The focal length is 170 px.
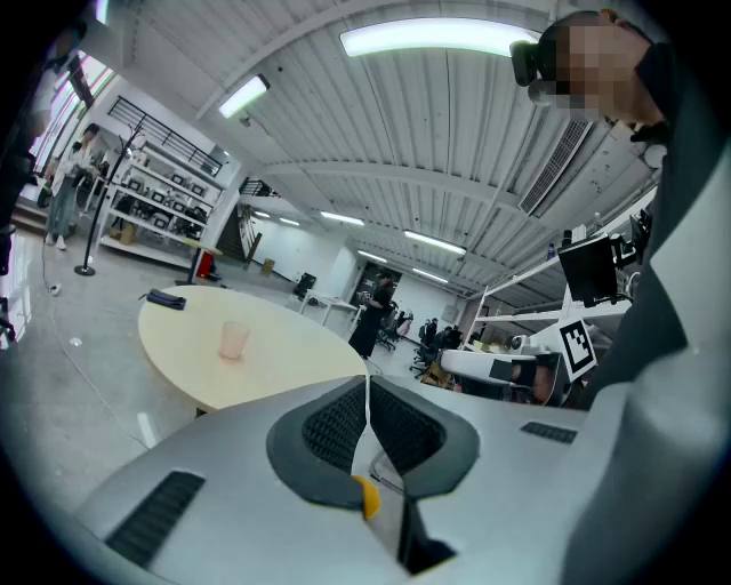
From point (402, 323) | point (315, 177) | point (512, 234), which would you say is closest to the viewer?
point (512, 234)

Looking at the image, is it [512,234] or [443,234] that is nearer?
[512,234]

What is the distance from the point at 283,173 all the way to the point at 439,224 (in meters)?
3.511

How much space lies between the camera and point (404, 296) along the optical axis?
5597 mm

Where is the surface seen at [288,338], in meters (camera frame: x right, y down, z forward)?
(-0.371, 0.224, 0.773)

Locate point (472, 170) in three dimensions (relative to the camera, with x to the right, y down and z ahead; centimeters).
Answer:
(133.2, -152.0, 168.9)

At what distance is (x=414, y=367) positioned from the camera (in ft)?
11.249

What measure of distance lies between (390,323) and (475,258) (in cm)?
266.1

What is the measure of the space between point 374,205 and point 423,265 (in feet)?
8.788

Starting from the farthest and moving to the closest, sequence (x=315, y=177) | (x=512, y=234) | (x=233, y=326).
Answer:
(x=315, y=177) > (x=512, y=234) > (x=233, y=326)

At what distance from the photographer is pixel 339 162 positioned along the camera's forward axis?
2.561 meters

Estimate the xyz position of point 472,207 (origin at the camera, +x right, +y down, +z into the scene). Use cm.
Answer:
(165.7, -132.1, 227.5)

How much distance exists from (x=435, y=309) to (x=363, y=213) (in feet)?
11.871

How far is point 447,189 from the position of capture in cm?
197.5

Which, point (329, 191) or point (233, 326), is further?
point (329, 191)

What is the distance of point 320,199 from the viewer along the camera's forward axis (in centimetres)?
431.9

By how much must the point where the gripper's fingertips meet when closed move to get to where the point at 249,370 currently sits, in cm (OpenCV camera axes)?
(-35.2, 18.0, 31.9)

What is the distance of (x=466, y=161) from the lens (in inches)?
63.04

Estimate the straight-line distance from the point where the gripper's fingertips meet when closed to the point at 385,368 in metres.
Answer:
3.191

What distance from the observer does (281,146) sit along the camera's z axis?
2.414 metres

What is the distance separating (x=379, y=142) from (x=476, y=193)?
1.438m

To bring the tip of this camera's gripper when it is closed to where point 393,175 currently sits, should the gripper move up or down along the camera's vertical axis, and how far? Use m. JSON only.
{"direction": "up", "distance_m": 1.761}

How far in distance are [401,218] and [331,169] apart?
182.1 cm

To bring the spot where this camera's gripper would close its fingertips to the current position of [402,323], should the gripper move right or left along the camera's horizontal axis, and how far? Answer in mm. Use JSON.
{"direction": "right", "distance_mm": 946}

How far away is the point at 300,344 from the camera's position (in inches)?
30.84

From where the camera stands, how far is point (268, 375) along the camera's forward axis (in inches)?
18.11

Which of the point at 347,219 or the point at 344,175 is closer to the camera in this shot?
the point at 344,175
